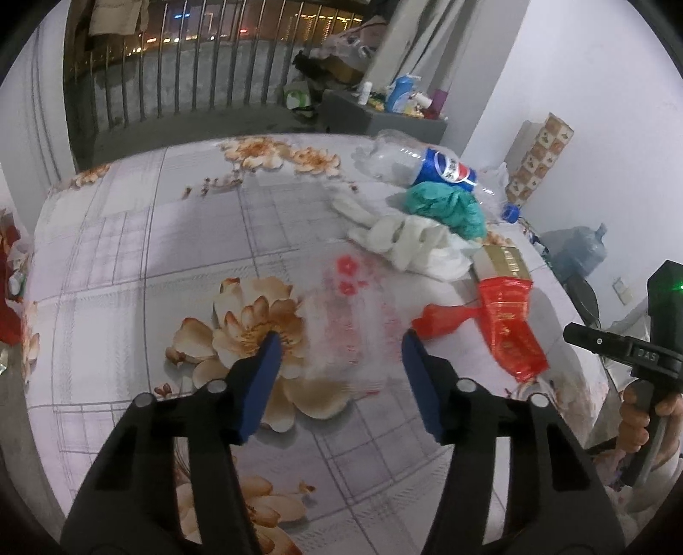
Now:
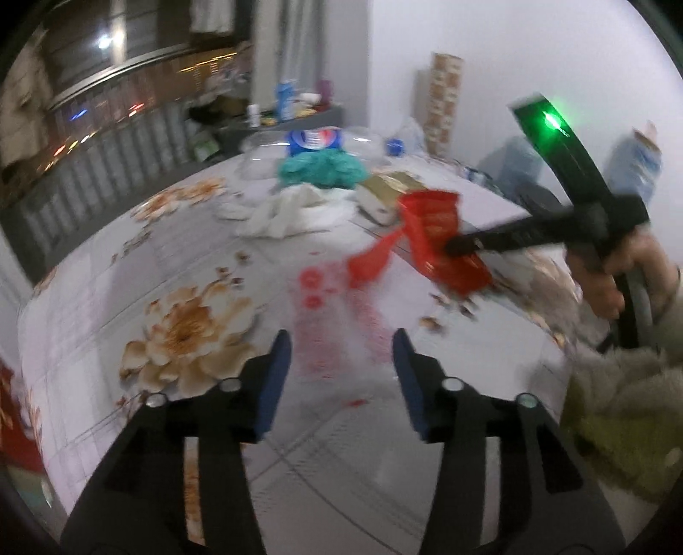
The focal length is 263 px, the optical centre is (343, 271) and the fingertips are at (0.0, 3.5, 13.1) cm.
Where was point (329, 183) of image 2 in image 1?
[449, 224]
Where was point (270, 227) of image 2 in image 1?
[393, 252]
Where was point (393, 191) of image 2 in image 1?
[508, 268]
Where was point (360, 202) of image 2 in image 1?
[474, 261]
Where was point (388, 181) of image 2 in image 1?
[506, 257]
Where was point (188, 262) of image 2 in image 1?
[284, 246]
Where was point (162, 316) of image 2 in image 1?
[242, 305]
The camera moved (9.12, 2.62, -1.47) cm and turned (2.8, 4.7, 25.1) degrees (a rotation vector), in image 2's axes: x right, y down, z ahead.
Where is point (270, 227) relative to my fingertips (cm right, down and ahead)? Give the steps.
Same point in image 1: (393, 252)
Lens distortion: small
Corrected for the turn = (393, 252) rotated by (-2.8, -4.7, -25.1) degrees = (362, 250)
Parallax in x = 362 - 270 = 92 px
Pixels from centre = 362 - 343 = 19 px
Depth = (focal length · move right - pixels from centre · move ahead) / parallax = (263 · 9.12 - 19 · (-1.47)) / 92 = (2398.56 - (-27.93)) / 92 = 2426.49 / 92 = 26.4 cm
Right of the camera ≈ -7.6 cm
Down from the camera ≈ -4.6 cm
Offset = (right, down, depth) - fingertips = (-7.6, -4.6, 26.4) - (0.0, 3.5, 13.1) = (-7.6, -8.1, 13.3) cm
Between the fingers? no
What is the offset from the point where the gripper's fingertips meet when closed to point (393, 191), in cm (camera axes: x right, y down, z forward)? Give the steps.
Same point in image 1: (508, 268)
Lens distortion: too large to triangulate
Depth ≈ 27.6 cm
Right of the camera ≈ 5.5 cm
Down from the camera ≈ -8.8 cm
Offset = (right, down, depth) - fingertips = (5.5, -8.8, 27.6) - (0.0, 3.5, 13.1) = (5.5, -12.3, 14.5) cm
Between the fingers? no
